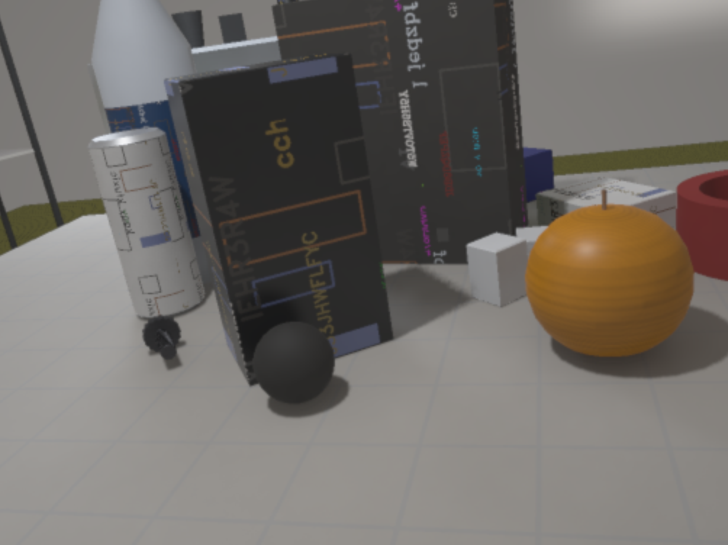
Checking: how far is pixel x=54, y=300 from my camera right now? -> 583 mm.
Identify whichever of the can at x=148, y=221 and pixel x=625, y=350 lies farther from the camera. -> The can at x=148, y=221.
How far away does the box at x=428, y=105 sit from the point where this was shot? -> 481 mm.
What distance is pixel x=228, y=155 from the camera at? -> 347 mm.
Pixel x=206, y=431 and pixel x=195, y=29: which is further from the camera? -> Pixel x=195, y=29.
